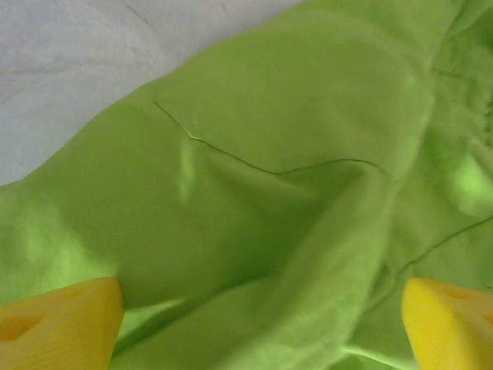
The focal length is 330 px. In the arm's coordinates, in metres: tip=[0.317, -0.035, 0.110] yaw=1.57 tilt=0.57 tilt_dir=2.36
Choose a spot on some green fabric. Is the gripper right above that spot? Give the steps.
Green fabric: at (263, 195)
Spot straight below the gripper: (262, 295)
Gap right in the image ≈ 0.007 m
Gap up in the image ≈ 0.026 m
Image right, in the arm's axes = (cos(yaw), sin(yaw)) = (cos(1.57), sin(1.57)) = (0.001, 1.000)
Image up, in the arm's axes = (-sin(yaw), cos(yaw)) = (-1.000, 0.001)
Move = gap right · image right + gap up · image up = 0.007 · (0.001, 1.000) + 0.026 · (-1.000, 0.001) = (-0.026, 0.007) m
Goal = tip + move = (0.317, -0.035) + (-0.026, 0.007) = (0.291, -0.028) m
Distance to move = √((-0.026)² + 0.007²) = 0.027 m
Lined up (within 0.02 m)? 0.027 ≥ 0.02, so no
